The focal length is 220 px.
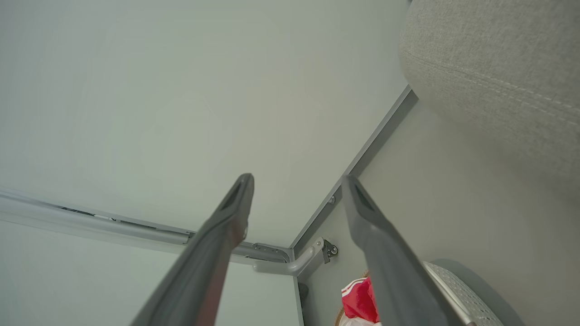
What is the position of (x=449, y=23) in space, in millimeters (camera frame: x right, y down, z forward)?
(164, -143, 221)

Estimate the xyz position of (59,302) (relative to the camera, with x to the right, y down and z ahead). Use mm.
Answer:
(-554, 336, 494)

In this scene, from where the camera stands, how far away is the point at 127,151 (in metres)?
0.620

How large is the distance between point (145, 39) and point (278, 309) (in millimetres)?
852

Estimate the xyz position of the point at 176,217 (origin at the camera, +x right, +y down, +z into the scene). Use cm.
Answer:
(-41.0, 20.0, 79.3)

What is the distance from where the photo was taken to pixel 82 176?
0.645m

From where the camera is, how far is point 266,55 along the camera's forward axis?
0.543 m

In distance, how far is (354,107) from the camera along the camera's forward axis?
0.644 metres

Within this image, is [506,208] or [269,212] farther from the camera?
[269,212]

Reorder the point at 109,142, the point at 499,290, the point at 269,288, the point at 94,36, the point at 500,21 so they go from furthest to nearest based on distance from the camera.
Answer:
the point at 269,288, the point at 109,142, the point at 94,36, the point at 499,290, the point at 500,21

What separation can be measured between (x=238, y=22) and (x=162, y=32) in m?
0.169

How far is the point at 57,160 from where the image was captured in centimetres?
60.3

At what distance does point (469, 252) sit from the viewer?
432mm

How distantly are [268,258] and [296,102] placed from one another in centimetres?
65.2

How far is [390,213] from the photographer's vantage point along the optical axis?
63.5 centimetres

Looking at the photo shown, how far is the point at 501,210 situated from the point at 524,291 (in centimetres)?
13.7

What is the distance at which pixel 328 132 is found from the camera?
0.681 metres

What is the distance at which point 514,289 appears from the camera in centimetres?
35.1

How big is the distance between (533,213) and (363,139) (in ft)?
1.391

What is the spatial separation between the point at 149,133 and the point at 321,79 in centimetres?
48.9

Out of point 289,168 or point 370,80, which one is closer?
point 370,80

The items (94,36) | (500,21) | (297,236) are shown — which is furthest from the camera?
(297,236)
